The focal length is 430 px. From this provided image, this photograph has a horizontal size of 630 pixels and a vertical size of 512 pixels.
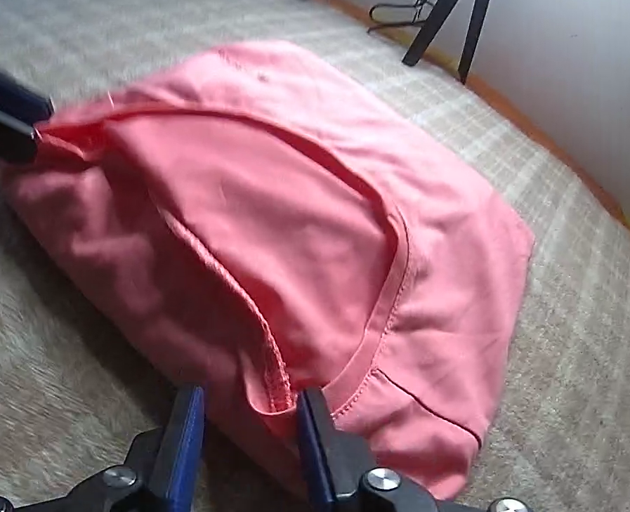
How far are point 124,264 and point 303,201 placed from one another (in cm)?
7.5

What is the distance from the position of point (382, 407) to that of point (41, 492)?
0.123 metres

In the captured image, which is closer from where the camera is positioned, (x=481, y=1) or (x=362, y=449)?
(x=362, y=449)

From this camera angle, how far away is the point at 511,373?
0.208 meters

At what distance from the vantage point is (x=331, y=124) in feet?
0.776

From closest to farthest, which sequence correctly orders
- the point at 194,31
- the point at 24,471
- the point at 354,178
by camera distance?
1. the point at 24,471
2. the point at 354,178
3. the point at 194,31

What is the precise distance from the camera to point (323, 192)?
0.188m

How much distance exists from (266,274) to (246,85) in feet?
0.434

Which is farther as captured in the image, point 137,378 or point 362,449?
point 137,378

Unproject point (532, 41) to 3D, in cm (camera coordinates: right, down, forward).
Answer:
(26.0, -24.7, 41.7)

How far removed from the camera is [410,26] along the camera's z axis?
0.438 meters

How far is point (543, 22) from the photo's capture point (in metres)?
0.395

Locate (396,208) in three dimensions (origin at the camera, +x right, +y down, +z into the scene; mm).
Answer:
(37, -22, 196)

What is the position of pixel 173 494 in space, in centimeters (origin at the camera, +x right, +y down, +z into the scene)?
(-2.2, 3.9, 6.1)

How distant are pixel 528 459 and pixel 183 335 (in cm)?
17.3

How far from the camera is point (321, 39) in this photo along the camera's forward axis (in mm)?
385

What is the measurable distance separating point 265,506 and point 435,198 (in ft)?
0.562

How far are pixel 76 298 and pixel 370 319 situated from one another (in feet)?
0.387

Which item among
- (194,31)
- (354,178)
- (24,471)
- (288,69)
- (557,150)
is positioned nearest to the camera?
(24,471)

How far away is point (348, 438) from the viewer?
0.095 meters

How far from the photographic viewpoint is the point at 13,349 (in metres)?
0.136

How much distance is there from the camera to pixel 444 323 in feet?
0.626

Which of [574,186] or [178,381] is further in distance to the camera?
[574,186]
